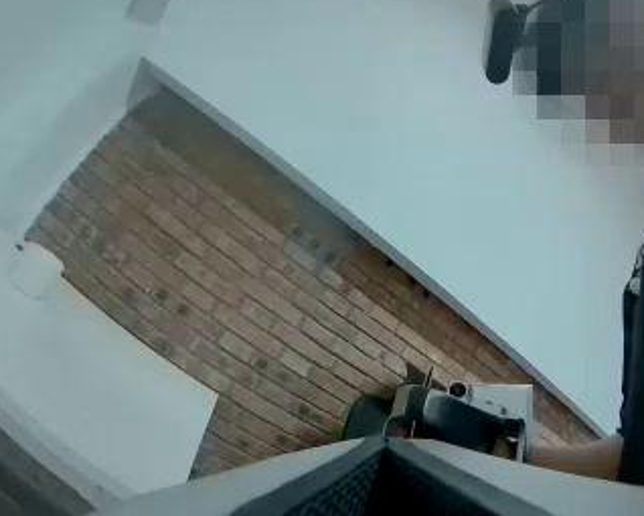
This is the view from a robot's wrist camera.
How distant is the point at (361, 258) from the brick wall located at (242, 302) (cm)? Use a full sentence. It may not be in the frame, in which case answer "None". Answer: Going straight from the brick wall located at (242, 302) to the point at (361, 258) covers 42.0 cm.
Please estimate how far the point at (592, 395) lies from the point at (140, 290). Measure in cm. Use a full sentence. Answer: The vector from the point at (592, 395) to the point at (140, 290) has a length of 196.6 cm.
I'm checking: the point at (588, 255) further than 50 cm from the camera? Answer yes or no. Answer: Yes.
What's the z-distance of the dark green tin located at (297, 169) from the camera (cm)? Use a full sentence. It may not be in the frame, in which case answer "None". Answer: None
